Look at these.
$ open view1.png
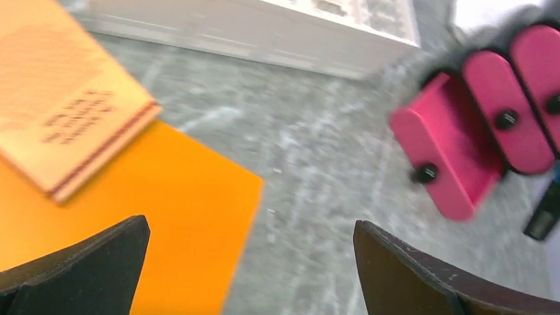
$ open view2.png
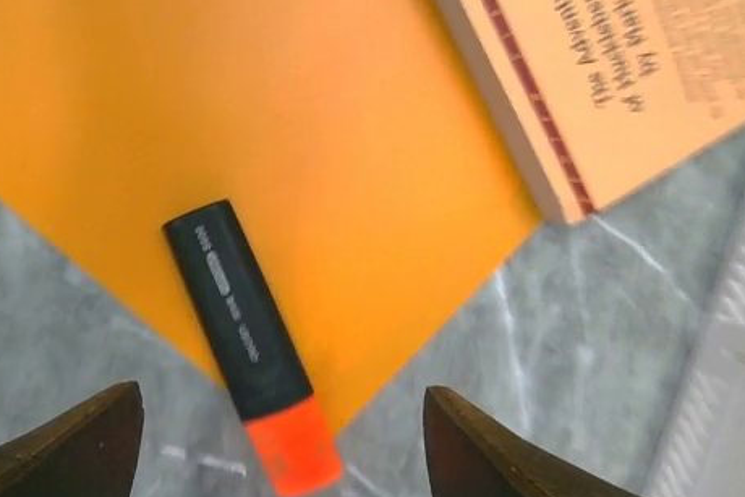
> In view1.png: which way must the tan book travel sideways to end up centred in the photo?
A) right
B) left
A)
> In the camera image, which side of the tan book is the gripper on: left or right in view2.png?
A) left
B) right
A)
